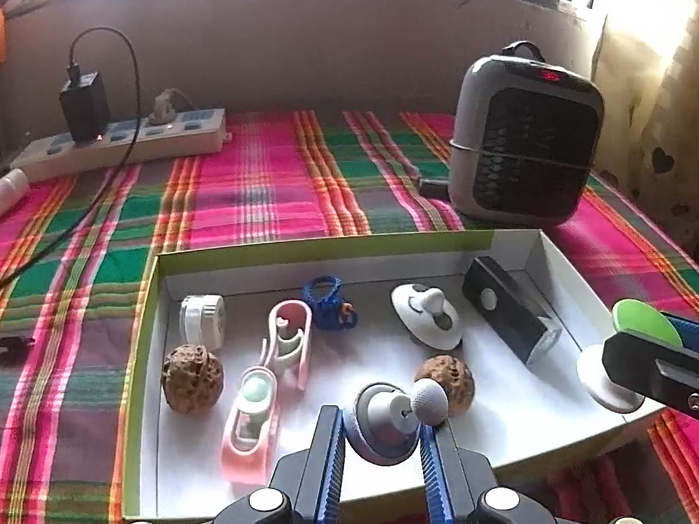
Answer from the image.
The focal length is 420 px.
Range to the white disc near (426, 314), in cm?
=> 22cm.
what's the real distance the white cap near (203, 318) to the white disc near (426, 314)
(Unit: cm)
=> 11cm.
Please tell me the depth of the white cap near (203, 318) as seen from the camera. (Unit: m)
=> 0.19m.
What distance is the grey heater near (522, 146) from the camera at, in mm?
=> 284mm.
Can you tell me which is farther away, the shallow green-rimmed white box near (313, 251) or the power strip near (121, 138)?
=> The power strip.
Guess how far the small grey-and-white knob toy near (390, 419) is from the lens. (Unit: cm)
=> 11cm.
